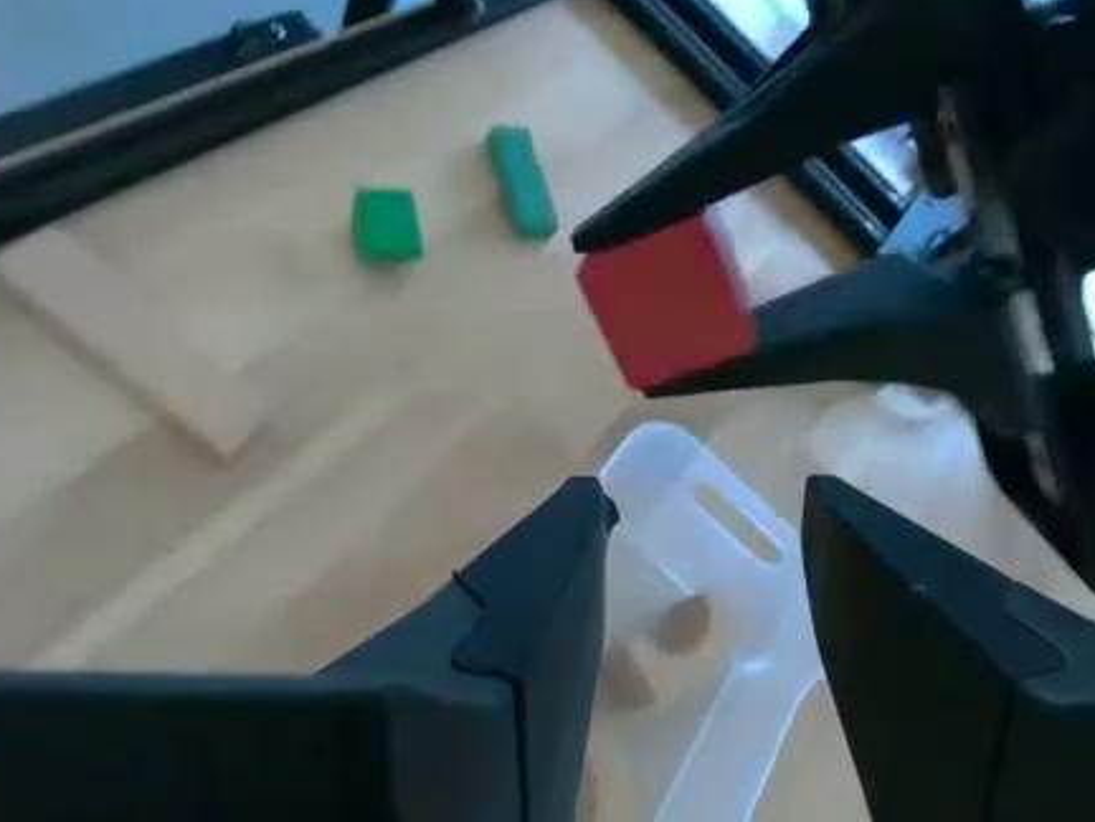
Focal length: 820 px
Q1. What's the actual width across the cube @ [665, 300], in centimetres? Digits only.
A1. 3.1

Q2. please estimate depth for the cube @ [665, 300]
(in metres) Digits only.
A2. 0.172

